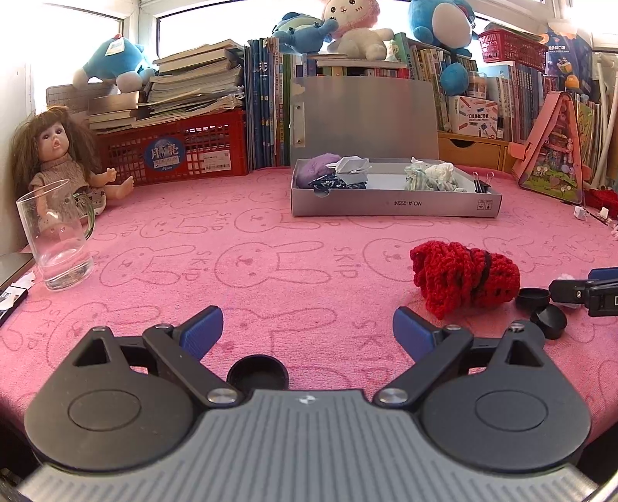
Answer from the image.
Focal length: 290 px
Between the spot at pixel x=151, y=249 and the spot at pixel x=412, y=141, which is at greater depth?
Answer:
the spot at pixel x=412, y=141
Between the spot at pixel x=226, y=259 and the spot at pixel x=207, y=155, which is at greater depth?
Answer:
the spot at pixel x=207, y=155
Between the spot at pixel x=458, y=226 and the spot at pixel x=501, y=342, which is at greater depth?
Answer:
the spot at pixel x=458, y=226
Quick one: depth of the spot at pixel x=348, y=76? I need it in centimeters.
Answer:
54.7 cm
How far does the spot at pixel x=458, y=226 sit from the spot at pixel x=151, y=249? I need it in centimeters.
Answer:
37.0 cm
